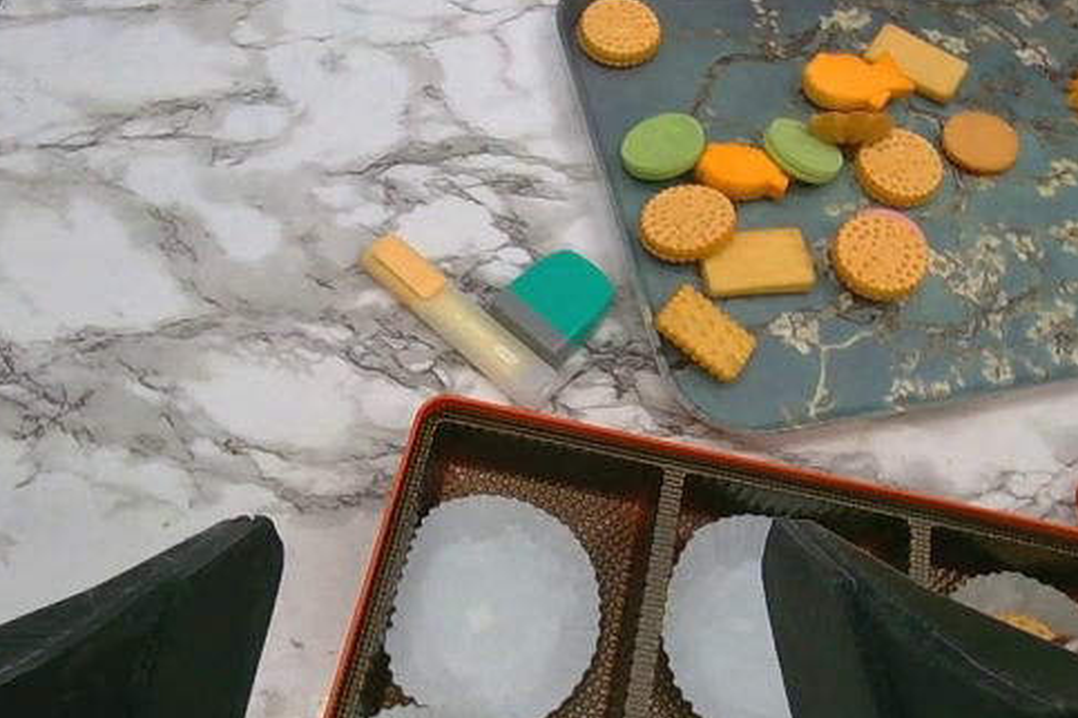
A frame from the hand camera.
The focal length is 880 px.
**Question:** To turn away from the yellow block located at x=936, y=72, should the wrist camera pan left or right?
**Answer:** Left.

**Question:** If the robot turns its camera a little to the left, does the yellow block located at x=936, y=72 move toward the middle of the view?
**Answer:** No.

